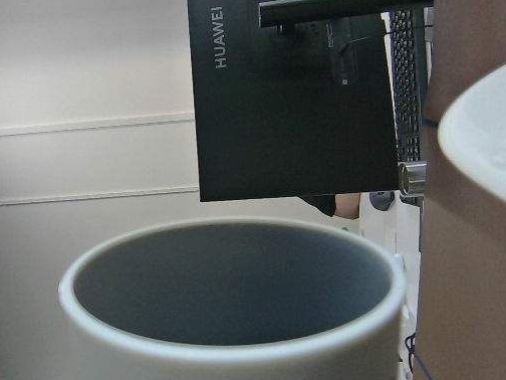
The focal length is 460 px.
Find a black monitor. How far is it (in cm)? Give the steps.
Pixel: (293, 105)
Opposite edges: (193, 75), (385, 63)
Size in the image = √((385 - 193)² + (75 - 63)²) = 192 px
Physical size ≈ 30.9 cm
Distance = focal length × physical size / size in the image = 460 × 30.9 / 192 = 74.0 cm
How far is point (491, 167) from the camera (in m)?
0.117
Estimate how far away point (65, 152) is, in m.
2.729
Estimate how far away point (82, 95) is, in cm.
264.7
